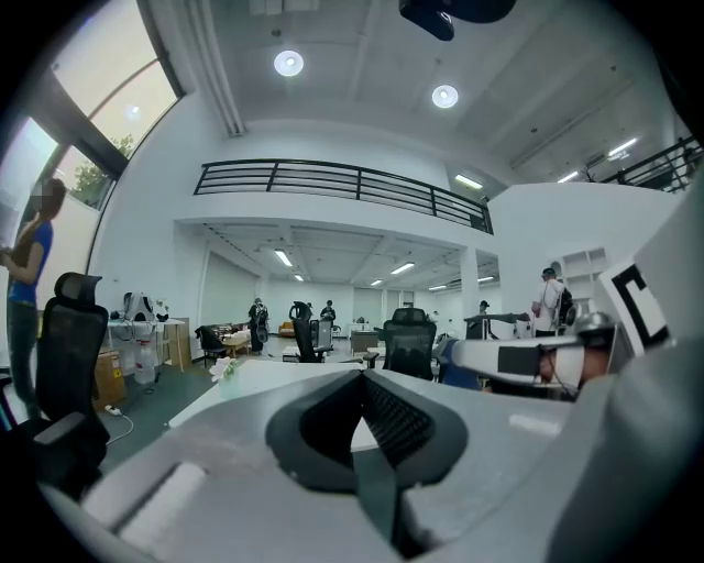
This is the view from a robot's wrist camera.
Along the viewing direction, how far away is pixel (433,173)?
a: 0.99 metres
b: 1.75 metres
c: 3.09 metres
c
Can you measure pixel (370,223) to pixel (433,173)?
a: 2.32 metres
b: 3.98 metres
a
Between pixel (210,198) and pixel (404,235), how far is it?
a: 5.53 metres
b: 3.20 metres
b
